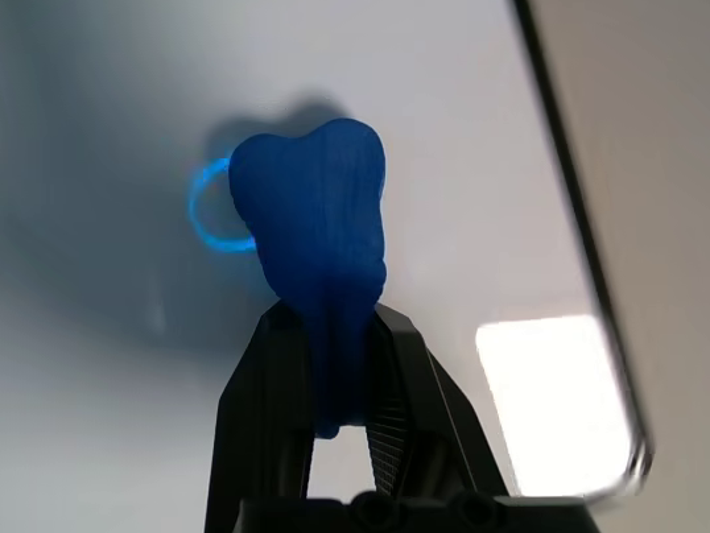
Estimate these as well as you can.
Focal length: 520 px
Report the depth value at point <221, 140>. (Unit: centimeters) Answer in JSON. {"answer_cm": 15.2}
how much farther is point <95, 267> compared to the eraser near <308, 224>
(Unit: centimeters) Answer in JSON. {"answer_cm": 2.8}
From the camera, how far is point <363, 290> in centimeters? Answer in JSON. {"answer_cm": 12.6}
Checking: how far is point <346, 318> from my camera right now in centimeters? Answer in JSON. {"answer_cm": 12.5}
